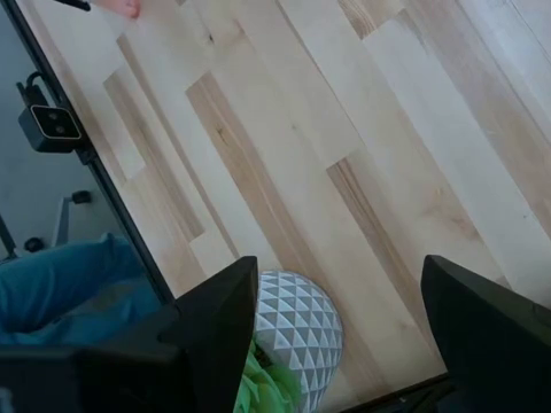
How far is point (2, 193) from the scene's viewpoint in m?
1.76

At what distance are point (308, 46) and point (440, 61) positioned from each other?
11.9 cm

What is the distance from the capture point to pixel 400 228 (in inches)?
12.82

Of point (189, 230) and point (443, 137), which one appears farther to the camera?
point (189, 230)

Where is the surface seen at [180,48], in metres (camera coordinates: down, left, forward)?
(-0.166, 0.099, 0.401)

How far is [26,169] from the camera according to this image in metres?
1.67

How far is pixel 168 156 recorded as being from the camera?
0.42 metres

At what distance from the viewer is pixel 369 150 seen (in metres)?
0.33

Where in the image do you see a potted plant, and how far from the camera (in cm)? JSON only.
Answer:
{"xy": [286, 345], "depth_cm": 25.9}

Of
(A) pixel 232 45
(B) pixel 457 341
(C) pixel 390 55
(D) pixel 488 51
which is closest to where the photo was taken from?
(B) pixel 457 341

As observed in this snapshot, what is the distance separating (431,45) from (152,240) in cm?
35.3

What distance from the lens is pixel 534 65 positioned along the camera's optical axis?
0.887 feet

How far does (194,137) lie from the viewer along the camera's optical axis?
40.5cm

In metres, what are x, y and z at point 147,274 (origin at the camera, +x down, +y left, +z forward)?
(0.081, 0.150, 0.454)

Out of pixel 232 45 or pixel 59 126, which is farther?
pixel 59 126

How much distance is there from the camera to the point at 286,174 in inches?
14.41

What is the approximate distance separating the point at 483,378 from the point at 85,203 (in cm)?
143.8

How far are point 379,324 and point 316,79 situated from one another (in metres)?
0.24
